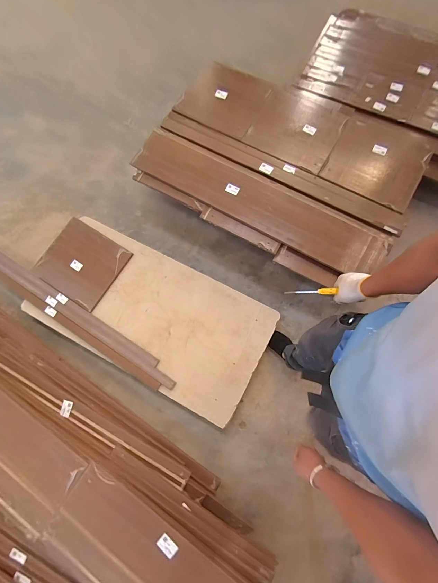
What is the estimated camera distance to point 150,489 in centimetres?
93.9

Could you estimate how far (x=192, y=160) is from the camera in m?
1.309

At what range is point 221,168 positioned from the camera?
1291mm

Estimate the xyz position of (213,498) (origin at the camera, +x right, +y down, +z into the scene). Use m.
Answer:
(-0.020, 0.799, 1.033)

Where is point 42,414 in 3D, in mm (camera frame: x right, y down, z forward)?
(-653, 457, 996)

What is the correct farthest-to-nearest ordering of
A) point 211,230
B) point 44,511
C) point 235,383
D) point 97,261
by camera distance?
point 211,230
point 97,261
point 235,383
point 44,511

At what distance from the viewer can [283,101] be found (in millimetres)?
1344

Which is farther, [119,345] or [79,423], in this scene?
[119,345]

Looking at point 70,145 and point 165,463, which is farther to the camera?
point 70,145

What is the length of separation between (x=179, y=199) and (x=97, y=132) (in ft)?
2.645

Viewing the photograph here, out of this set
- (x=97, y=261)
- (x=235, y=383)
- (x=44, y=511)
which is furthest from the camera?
(x=97, y=261)

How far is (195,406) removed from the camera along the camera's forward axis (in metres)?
1.213

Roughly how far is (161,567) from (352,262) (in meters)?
1.273

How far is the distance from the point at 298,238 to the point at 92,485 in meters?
1.200

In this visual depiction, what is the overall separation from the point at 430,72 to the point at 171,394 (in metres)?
2.292

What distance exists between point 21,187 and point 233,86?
132.7 cm

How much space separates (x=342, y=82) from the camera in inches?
58.68

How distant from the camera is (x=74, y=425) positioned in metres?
1.028

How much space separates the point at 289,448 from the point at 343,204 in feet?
3.758

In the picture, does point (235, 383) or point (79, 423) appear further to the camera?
point (235, 383)

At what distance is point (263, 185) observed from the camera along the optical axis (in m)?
1.248

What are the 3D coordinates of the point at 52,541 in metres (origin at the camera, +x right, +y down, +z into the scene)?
(-0.529, 0.799, 0.854)

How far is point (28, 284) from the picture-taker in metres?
1.364
